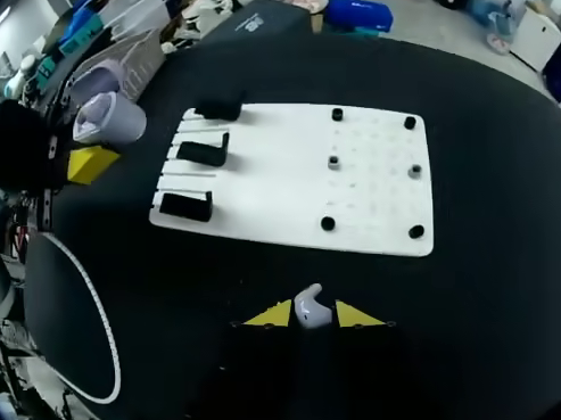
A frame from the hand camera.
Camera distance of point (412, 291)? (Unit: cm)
It's roughly 18.4 cm from the lens.
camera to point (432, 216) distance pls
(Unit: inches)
That's 7.8 in.
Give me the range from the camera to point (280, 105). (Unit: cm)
Point (280, 105) sits about 26.1 cm away.
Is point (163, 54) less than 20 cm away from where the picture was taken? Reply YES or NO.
NO.
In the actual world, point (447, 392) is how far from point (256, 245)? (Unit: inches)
Roughly 9.8 in in a straight line.
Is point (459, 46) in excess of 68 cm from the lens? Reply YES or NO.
YES.
